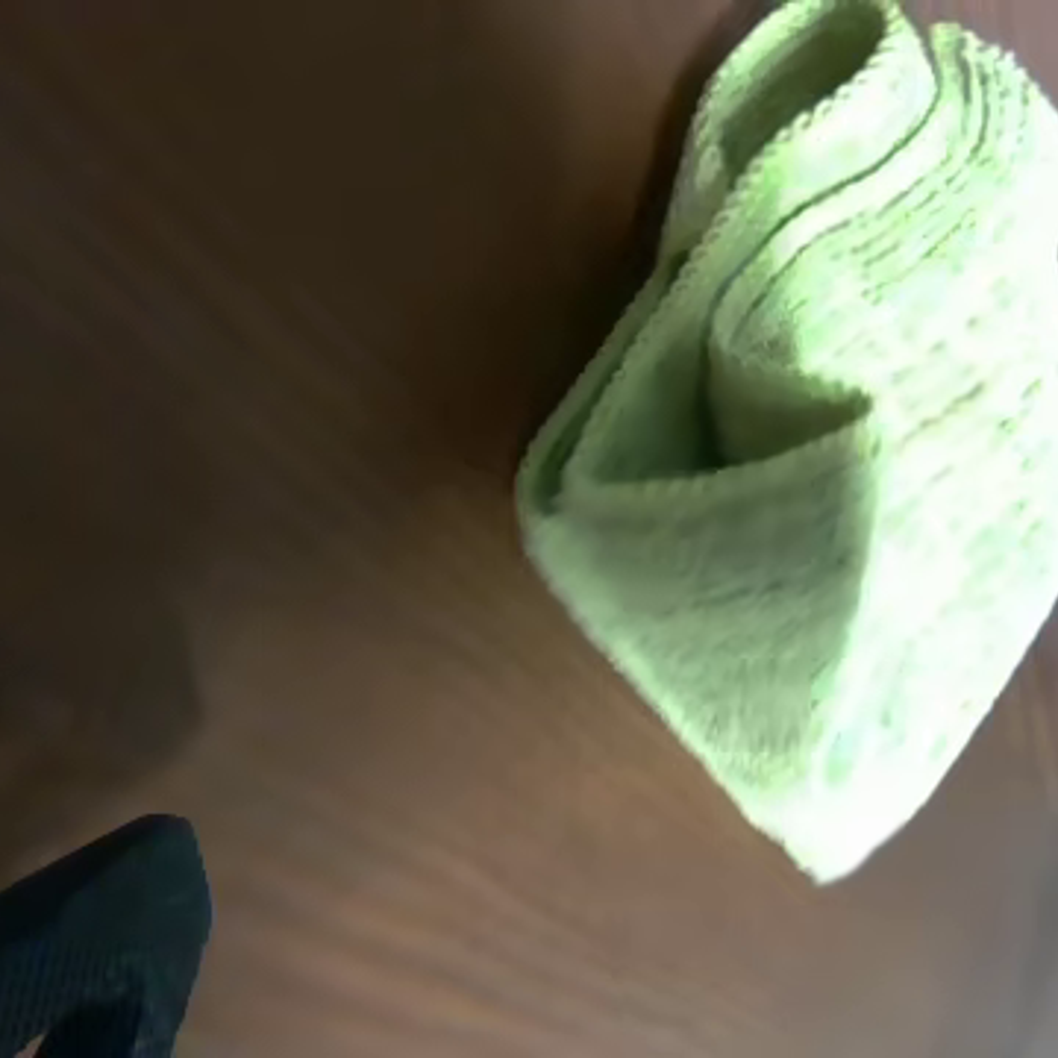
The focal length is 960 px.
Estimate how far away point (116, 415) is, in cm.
9.9
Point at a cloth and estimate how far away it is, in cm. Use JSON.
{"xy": [841, 468], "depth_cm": 11.9}
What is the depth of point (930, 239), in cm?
14.3
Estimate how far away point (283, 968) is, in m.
0.133
